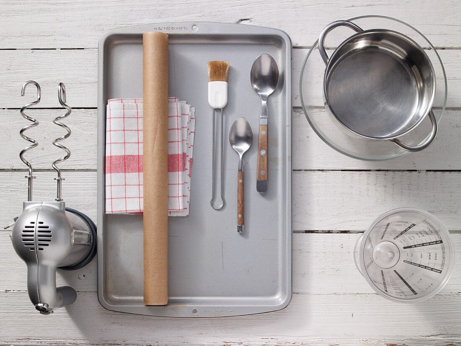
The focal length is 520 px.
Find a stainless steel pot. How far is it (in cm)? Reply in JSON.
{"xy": [379, 84], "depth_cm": 73.0}
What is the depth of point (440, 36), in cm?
79.3
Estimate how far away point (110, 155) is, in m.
0.77
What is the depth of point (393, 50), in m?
0.73
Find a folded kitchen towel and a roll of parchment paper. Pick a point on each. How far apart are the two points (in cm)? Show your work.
Folded kitchen towel: pixel (132, 156), depth ≈ 76.5 cm
Roll of parchment paper: pixel (155, 168), depth ≈ 74.2 cm
Difference in the image plane ≈ 4.1 cm
Depth difference = 76.5 - 74.2 = 2.3 cm
Total distance = √(difference in the image plane² + depth difference²) = √(4.1² + 2.3²) = 4.7 cm
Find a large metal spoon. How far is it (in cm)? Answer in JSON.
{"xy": [263, 88], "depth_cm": 78.0}
